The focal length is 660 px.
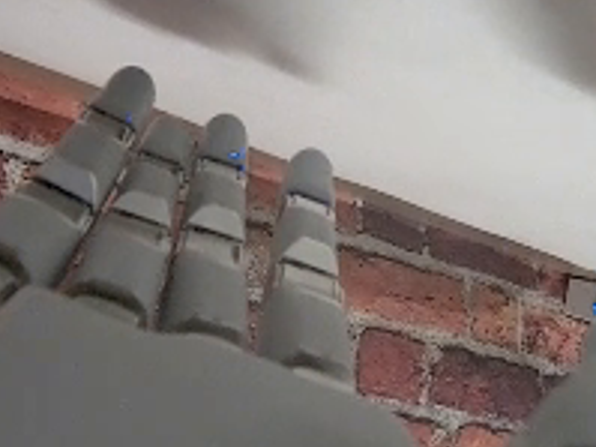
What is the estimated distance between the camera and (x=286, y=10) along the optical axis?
169 mm

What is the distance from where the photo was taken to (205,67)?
0.829 feet

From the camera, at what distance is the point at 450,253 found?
75.9cm

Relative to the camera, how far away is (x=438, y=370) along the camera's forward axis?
0.73 m

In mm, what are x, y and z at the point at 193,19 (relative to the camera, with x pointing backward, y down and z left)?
(-196, -57, 32)

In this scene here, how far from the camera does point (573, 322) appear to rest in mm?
883

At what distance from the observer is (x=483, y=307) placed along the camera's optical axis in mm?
779

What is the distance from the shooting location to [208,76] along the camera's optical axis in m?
0.27

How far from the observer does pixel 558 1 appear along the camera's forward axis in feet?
0.41

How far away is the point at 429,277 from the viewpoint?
73.3 centimetres
